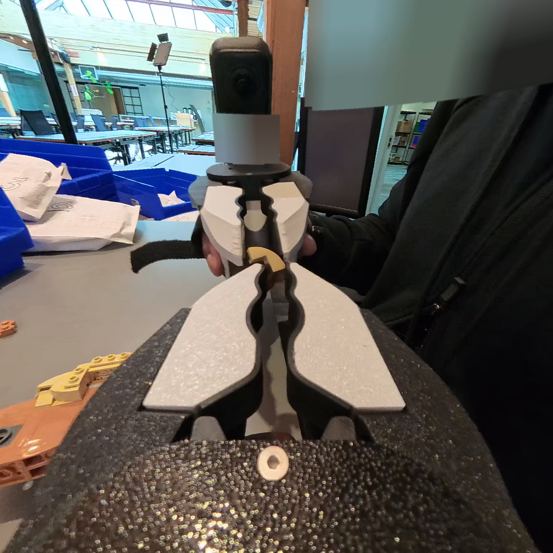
What's the depth of the grey table at x=79, y=299 in this frame? Answer in a sentence.
The grey table at x=79, y=299 appears at a camera distance of 29.6 centimetres.
is the camera less than 300 centimetres away from the spot at pixel x=69, y=22
No
the depth at the orange-and-tan model at x=33, y=423? Answer in a sentence.
The scene depth at the orange-and-tan model at x=33, y=423 is 13.7 centimetres.
